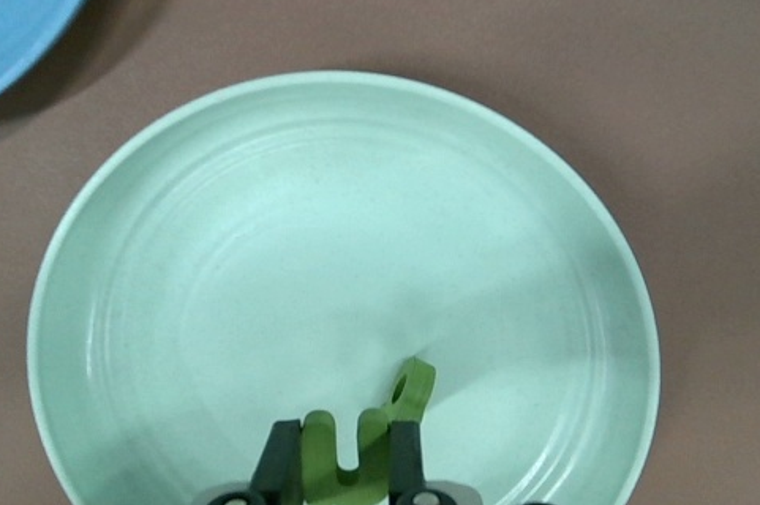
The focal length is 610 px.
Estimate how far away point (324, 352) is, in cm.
21.2
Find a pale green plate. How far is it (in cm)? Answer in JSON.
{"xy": [307, 231], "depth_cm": 20.3}
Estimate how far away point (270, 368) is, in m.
0.214
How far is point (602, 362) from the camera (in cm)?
19.9
